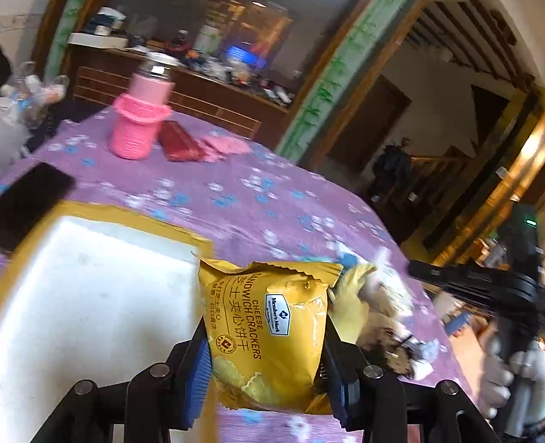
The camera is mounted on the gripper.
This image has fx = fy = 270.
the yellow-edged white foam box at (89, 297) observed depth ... 19cm
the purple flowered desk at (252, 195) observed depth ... 52cm
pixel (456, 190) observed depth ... 196cm
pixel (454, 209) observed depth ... 194cm
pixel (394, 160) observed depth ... 299cm
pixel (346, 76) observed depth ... 129cm
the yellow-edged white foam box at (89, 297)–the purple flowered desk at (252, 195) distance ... 37cm
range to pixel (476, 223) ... 177cm
